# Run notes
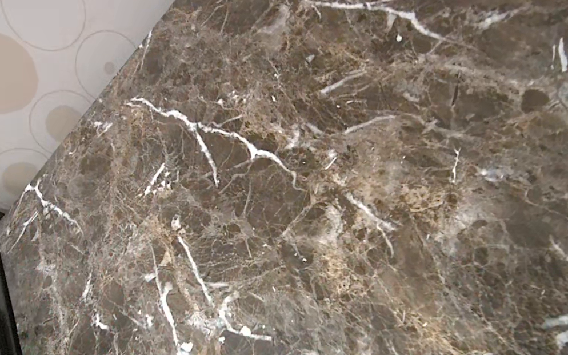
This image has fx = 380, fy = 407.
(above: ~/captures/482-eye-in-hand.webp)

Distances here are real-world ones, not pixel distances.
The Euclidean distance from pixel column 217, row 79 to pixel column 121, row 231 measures one hundred ninety-three millimetres.
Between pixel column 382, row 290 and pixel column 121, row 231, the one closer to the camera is pixel column 382, row 290.
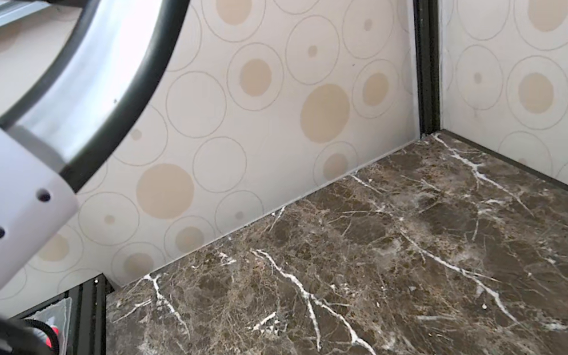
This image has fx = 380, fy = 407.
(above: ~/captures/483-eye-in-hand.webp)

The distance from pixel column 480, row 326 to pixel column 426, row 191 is two hundred fifty-eight millimetres.
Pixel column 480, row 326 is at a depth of four hundred thirty-seven millimetres.
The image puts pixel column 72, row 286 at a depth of six hundred ninety-nine millimetres.
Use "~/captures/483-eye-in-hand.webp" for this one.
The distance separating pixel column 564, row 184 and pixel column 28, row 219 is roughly six hundred ninety-eight millimetres.
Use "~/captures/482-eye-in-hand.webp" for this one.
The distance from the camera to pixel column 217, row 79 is four hundred fifty-two millimetres.
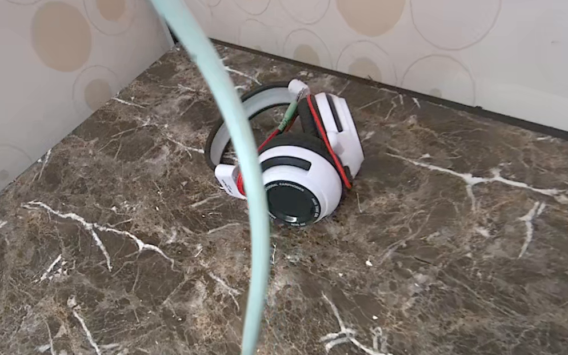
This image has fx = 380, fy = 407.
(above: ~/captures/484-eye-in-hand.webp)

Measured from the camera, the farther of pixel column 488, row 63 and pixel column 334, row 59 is pixel column 334, row 59.
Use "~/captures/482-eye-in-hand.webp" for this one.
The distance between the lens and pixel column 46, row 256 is four hundred fifty-seven millimetres.
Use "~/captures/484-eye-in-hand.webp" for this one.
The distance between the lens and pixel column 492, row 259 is three hundred seventy-seven millimetres.
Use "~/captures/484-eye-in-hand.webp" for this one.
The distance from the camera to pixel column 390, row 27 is five hundred sixty-six millimetres.
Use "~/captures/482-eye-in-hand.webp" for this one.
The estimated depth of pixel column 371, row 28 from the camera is three hundred seventy-six millimetres.
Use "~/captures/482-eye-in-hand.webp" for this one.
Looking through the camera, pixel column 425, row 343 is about two hundred thirty-two millimetres away.
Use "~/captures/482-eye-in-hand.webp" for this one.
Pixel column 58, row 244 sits four hundred fifty-five millimetres from the camera.
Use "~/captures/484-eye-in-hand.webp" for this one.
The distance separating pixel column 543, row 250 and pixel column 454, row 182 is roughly one hundred eight millimetres.
